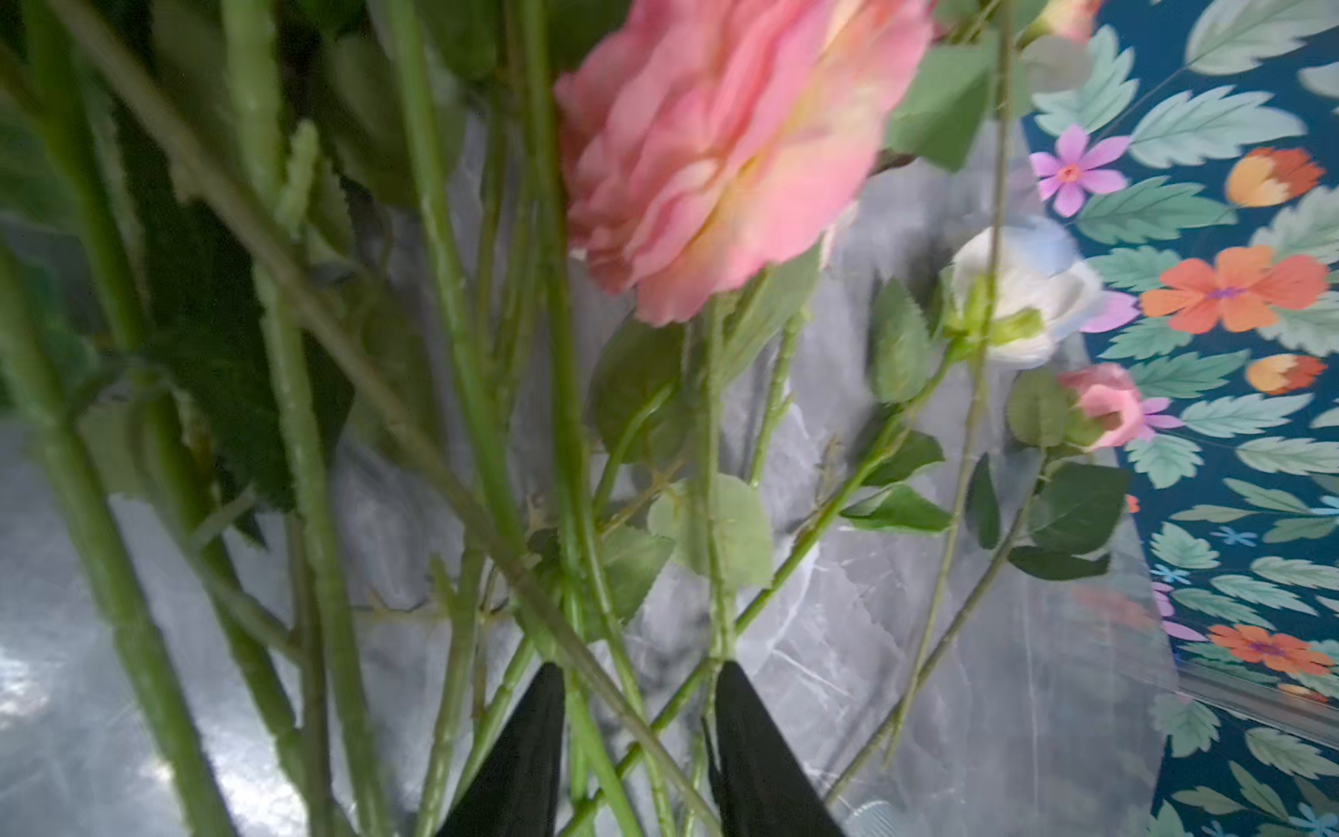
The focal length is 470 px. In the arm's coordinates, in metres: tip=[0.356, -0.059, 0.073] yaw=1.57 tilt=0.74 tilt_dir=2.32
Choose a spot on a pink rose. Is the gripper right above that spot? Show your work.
Pink rose: at (722, 109)
Spot straight below the gripper: (568, 619)
Gap right in the picture ≈ 0.000 m
Gap up in the picture ≈ 0.098 m
Picture right, in the arm's axes = (cos(yaw), sin(yaw)) = (cos(1.57), sin(1.57)) = (0.001, 1.000)
Picture up, in the arm's axes = (-sin(yaw), cos(yaw)) = (-1.000, 0.001)
Move = gap right × picture right + gap up × picture up = 0.000 × (0.001, 1.000) + 0.098 × (-1.000, 0.001) = (-0.098, 0.000) m
Target = tip + move = (0.356, -0.059) + (-0.098, 0.000) = (0.258, -0.059) m
Length of the move = √((-0.098)² + 0.000²) = 0.098 m
Lined up (within 0.02 m)? 0.098 ≥ 0.02, so no
